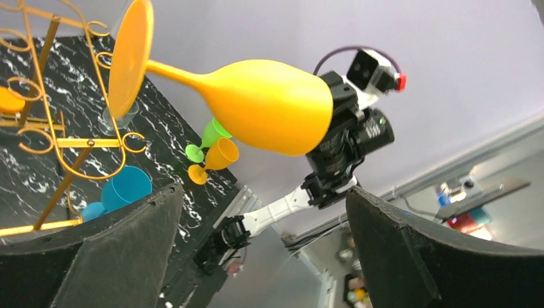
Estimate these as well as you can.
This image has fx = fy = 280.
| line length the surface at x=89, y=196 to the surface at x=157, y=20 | 601mm |
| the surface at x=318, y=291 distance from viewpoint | 1070mm |
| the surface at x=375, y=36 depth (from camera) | 713mm |
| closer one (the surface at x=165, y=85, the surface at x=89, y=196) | the surface at x=89, y=196 |
